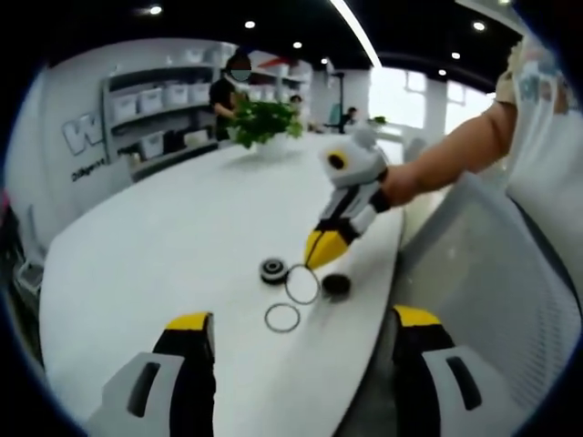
- What's the distance from my viewpoint to pixel 430,232?
a. 3.9 centimeters
b. 26.4 centimeters
c. 14.0 centimeters
d. 7.4 centimeters
- b.
- Camera-wise, pixel 171,289 or pixel 248,165, which is closer?
a. pixel 248,165
b. pixel 171,289
- b.
- Based on this photo, what's the distance between pixel 248,165 and pixel 163,168?
a. 76.2 centimeters
b. 209.3 centimeters
c. 126.3 centimeters
- b.
- Looking at this photo, is pixel 368,117 or pixel 270,254 farther from where the picture was taken?
a. pixel 368,117
b. pixel 270,254
- a.
- What depth does the camera see pixel 163,168 at?
a. 300.2 centimeters
b. 208.8 centimeters
- b.
- dist pixel 430,232 to pixel 394,120?
a. 508.7 centimeters
b. 337.2 centimeters
- a.
- Determine whether pixel 394,120 is positioned at a distance of less than 600 centimeters from the camera.
a. Yes
b. No
- a.
